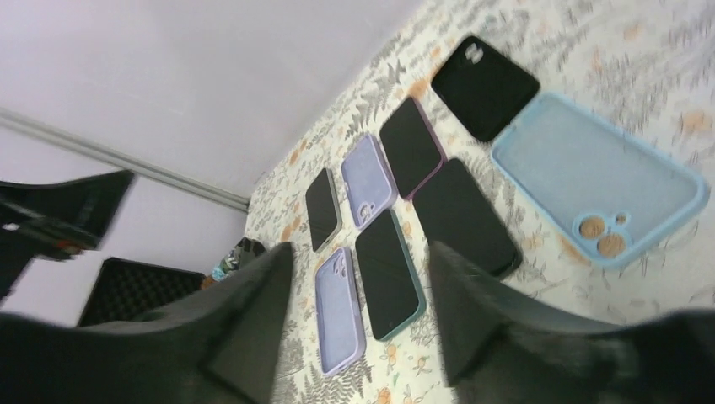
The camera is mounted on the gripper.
How far ahead of the fingertips, along the gripper's axis, is the lilac case at (341,332)?

~8.2cm

How far away is the blue case at (614,193) from the hand's fingertips?

~19.7cm

how much left or right till im lined up with the lilac case at (341,332)

left: 2.3cm

Is 10cm more than the distance from the fingertips to the phone at (485,87)? Yes or no?

no

